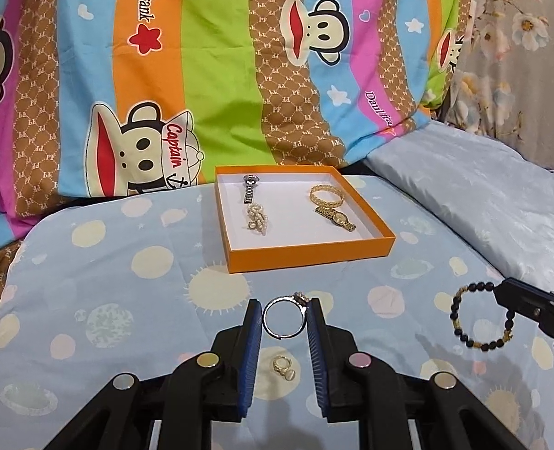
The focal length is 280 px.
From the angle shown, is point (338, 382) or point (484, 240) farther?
point (484, 240)

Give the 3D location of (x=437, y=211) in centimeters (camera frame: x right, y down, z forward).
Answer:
(27.9, -2.6, 43.8)

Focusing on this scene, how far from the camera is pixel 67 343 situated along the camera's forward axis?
19.3cm

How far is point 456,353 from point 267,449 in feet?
0.690

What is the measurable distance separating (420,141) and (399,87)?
0.187m

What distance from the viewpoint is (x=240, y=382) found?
72mm

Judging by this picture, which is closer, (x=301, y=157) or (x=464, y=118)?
(x=301, y=157)

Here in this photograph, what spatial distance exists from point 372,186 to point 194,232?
1.117ft

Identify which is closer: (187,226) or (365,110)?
(187,226)

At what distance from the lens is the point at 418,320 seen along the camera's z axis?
26.6cm

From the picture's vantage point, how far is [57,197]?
365 mm

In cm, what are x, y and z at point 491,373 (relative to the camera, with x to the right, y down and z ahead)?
(22.8, 15.7, 20.5)

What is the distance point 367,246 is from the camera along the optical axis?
0.326 m

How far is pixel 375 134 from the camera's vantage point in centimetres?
60.9

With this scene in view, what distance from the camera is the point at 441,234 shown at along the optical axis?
0.405 meters

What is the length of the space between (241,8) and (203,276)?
0.538 meters

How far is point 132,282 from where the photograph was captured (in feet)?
0.870

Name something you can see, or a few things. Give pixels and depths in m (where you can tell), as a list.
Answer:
- silver ring (283, 318)
- silver watch (250, 188): 0.428 m
- pale blue pillow (489, 211): 0.431 m
- gold watch (336, 218): 0.390 m
- orange tray (311, 252): 0.306 m
- black bead bracelet (482, 316)
